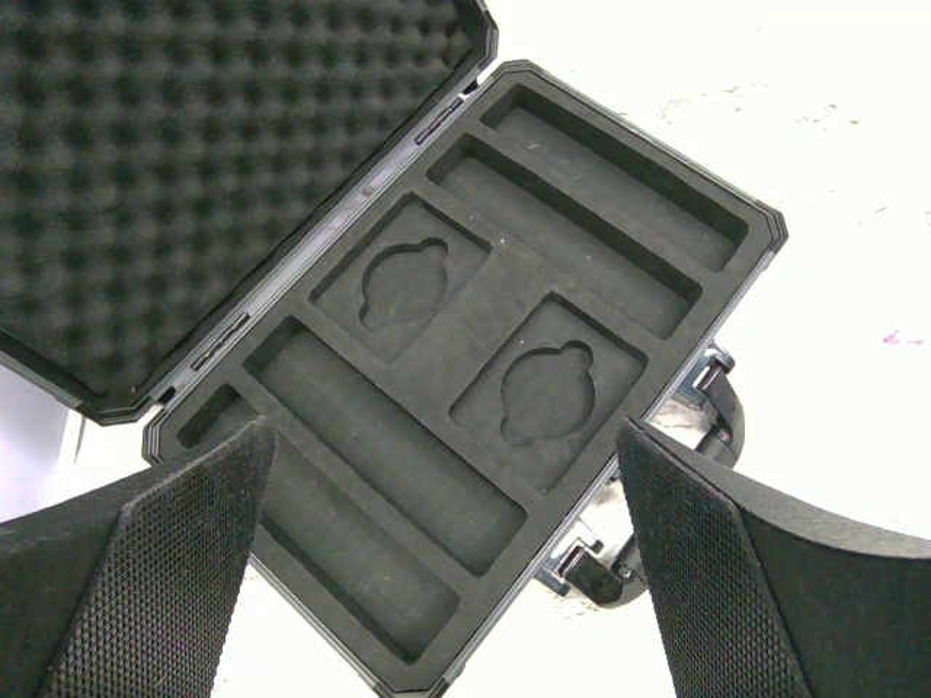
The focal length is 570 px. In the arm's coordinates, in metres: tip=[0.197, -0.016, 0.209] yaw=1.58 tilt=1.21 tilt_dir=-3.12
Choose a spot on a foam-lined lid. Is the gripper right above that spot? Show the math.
Foam-lined lid: at (179, 137)
Going straight down, the gripper lands at: (475, 490)
Gap right in the picture ≈ -0.151 m
Gap up in the picture ≈ 0.176 m
Picture right, in the arm's axes = (cos(yaw), sin(yaw)) = (cos(1.58), sin(1.58)) = (-0.009, 1.000)
Picture up, in the arm's axes = (-sin(yaw), cos(yaw)) = (-1.000, -0.009)
Move = gap right · picture right + gap up · picture up = -0.151 · (-0.009, 1.000) + 0.176 · (-1.000, -0.009) = (-0.175, -0.153) m
Target = tip + move = (0.197, -0.016) + (-0.175, -0.153) = (0.022, -0.169) m
Distance to move = √((-0.175)² + (-0.153)²) = 0.232 m
Lined up (within 0.02 m)? 0.232 ≥ 0.02, so no
